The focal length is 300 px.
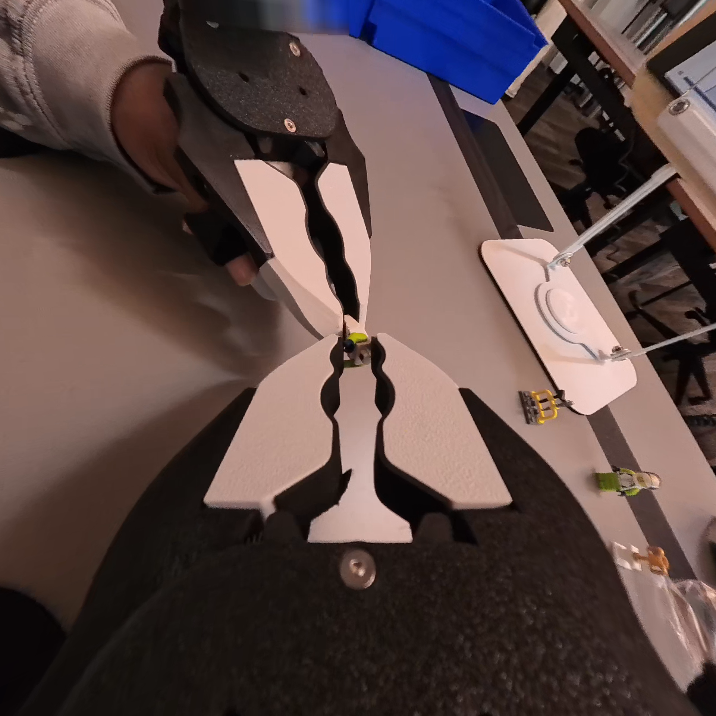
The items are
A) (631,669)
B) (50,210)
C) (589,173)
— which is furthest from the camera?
(589,173)

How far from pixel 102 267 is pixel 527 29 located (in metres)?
0.683

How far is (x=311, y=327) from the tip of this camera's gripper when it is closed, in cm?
2.4

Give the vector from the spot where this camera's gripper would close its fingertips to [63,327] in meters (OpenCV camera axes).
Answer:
(-0.165, -0.008, 0.025)

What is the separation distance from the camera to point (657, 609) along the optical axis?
25.0cm

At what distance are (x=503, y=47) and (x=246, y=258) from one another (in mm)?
639

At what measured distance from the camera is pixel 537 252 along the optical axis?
40.8 centimetres

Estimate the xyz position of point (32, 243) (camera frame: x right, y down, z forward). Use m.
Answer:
(-0.194, -0.068, 0.179)

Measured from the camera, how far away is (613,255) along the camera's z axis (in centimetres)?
228.8

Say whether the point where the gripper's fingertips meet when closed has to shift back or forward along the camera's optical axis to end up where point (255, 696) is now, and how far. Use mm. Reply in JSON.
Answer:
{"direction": "back", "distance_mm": 107}

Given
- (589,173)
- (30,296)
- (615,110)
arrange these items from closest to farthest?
(30,296) < (615,110) < (589,173)

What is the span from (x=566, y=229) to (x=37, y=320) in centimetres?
63.3

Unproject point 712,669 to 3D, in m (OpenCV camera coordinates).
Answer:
(0.275, 0.241, 0.233)

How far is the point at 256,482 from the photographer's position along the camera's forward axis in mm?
67

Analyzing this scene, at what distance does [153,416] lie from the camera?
16.9cm

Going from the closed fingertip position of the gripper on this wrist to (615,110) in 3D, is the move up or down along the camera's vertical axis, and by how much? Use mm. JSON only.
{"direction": "up", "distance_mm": 1111}

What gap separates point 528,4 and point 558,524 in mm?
4160

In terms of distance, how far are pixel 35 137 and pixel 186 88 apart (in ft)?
0.546

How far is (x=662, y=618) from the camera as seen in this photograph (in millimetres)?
248

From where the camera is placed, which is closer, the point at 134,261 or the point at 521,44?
the point at 134,261

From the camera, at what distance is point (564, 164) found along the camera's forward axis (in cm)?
273.4

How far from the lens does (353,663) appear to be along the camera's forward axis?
4.0cm

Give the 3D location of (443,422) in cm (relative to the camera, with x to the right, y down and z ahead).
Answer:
(2.4, 1.8, 8.3)

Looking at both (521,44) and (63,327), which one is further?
(521,44)

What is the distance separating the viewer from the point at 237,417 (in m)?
0.084

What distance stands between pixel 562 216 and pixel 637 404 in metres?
0.321
